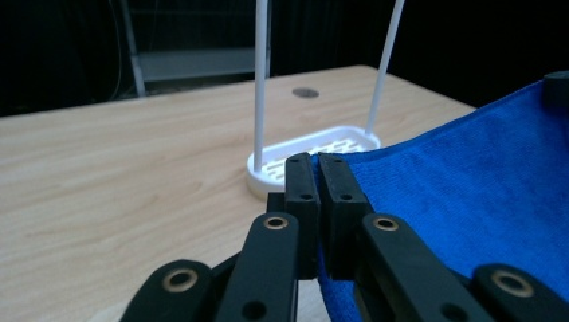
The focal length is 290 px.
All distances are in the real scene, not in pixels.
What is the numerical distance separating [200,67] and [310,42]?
1.13 metres

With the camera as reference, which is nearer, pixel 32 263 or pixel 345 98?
pixel 32 263

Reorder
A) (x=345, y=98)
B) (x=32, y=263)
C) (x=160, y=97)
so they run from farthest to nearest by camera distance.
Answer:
(x=345, y=98) > (x=160, y=97) > (x=32, y=263)

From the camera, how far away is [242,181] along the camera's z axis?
12.05 inches

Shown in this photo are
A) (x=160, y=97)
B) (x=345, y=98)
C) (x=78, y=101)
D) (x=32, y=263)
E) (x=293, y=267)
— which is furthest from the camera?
(x=78, y=101)

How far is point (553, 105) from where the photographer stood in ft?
0.73

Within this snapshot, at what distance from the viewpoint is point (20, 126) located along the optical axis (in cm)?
35.6

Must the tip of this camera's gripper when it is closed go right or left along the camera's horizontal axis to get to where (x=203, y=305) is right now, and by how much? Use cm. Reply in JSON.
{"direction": "left", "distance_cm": 2.4}

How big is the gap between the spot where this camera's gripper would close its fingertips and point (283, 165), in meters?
0.21

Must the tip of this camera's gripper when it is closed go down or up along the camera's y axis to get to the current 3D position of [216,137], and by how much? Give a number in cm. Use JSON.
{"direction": "up", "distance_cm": 3.8}

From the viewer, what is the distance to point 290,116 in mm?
445

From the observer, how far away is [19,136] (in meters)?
0.34

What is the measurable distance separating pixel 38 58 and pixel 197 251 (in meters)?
1.58

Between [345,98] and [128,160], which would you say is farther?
[345,98]

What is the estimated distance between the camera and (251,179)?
0.28 metres

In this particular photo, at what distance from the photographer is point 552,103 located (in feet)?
0.73

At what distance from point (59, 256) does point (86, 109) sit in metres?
0.27

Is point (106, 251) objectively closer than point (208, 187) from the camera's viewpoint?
Yes

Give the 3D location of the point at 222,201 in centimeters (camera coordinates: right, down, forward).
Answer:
(-6.0, 3.9, 27.8)

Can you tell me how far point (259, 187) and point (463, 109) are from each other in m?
0.46

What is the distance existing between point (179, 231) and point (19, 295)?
105 mm

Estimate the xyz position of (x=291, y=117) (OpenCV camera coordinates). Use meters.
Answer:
(0.011, -0.067, 0.442)

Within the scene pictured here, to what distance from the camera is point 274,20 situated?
2.19m

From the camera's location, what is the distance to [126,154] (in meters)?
0.33

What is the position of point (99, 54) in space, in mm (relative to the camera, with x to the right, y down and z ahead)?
(-1060, -615, 1658)

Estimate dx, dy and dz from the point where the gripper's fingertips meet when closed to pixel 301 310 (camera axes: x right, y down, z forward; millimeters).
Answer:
(2, 96, 87)

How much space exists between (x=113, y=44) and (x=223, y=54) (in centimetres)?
63.0
